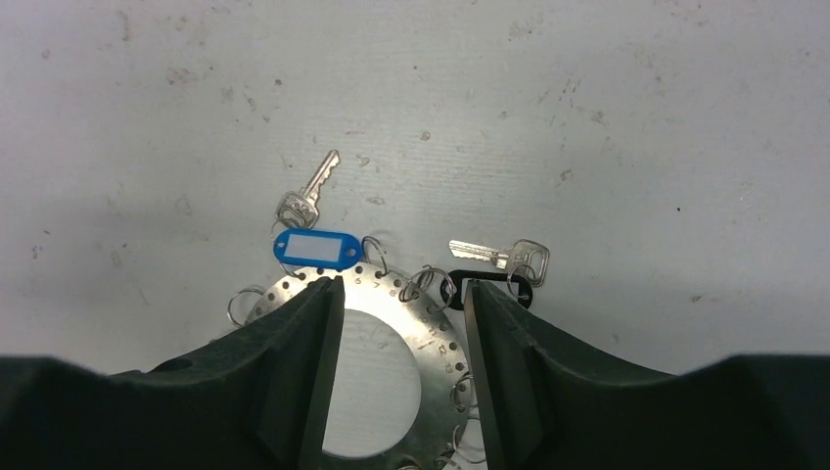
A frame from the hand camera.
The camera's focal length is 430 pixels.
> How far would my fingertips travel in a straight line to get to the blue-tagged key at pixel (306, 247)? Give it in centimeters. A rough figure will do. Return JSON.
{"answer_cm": 10}
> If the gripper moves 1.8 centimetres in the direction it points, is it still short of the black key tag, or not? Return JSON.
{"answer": true}
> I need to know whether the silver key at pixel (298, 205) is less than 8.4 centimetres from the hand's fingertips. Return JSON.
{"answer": false}
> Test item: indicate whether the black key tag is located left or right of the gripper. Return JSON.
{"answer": "right"}
